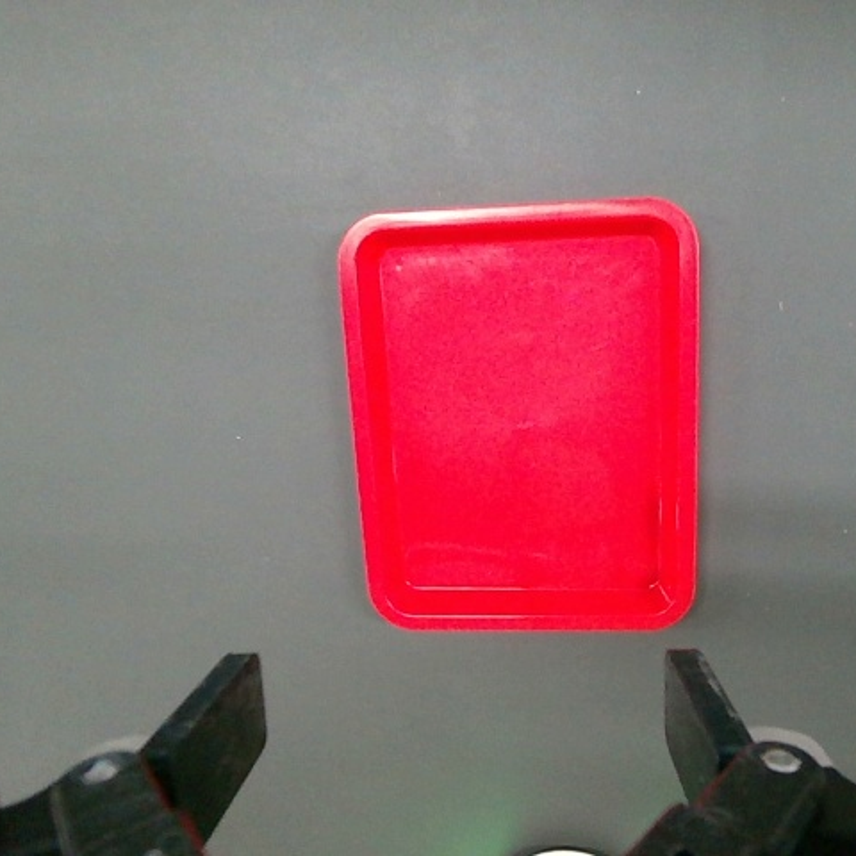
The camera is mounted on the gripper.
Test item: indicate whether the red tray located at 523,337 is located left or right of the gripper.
Right.
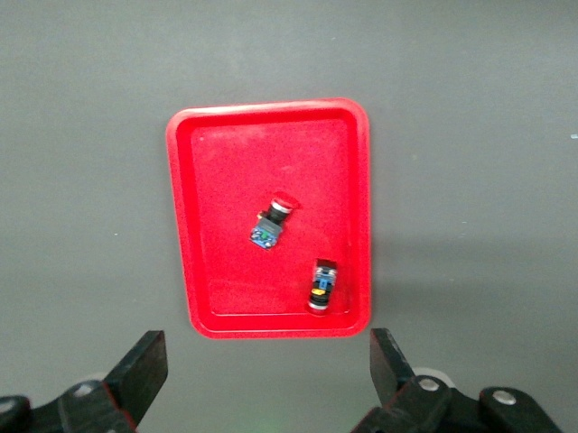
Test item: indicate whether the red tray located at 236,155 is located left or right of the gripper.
Left.
